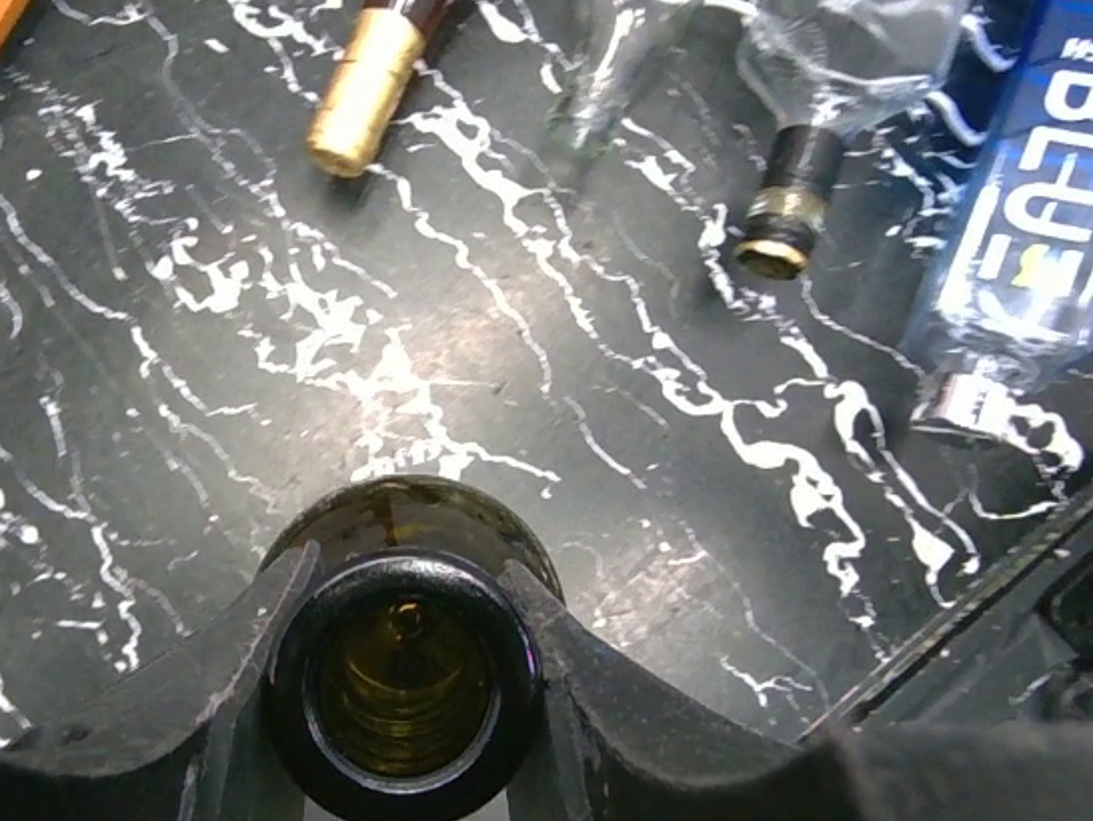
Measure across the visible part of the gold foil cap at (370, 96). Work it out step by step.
True size ≈ 2.7 cm
Opposite edges: (333, 79), (395, 107)
Apparent size = sqrt((395 - 333)^2 + (107 - 79)^2) = 68 px
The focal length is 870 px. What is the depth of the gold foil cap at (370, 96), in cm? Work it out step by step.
Depth = focal length * true size / apparent size = 870 * 2.7 / 68 = 34.5 cm
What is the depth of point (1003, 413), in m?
0.342
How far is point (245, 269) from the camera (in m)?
0.388
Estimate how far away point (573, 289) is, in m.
0.394
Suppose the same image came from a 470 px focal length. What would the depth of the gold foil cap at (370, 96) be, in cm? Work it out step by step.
Depth = focal length * true size / apparent size = 470 * 2.7 / 68 = 18.7 cm
